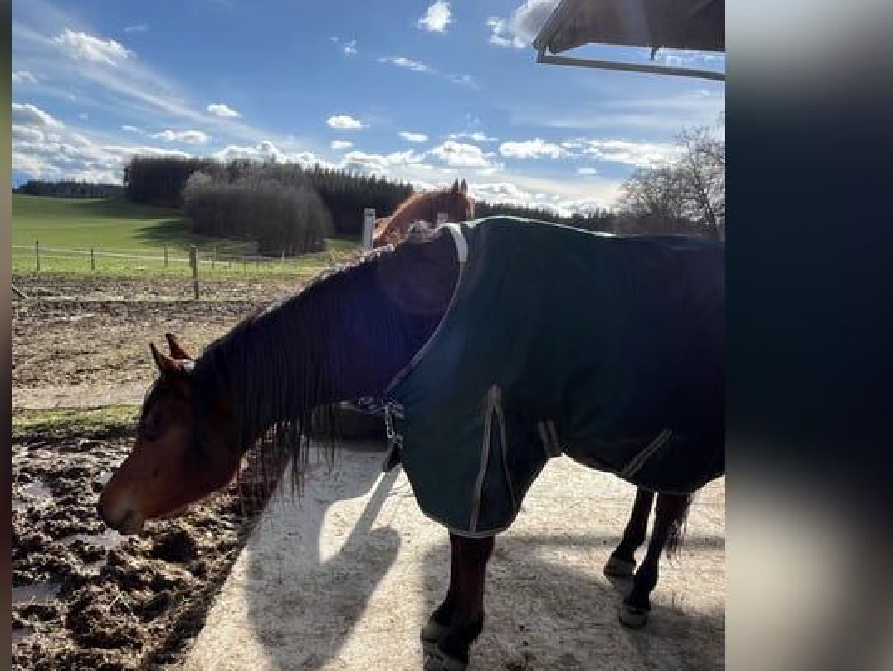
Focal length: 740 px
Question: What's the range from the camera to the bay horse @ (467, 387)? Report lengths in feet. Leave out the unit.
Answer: 7.1

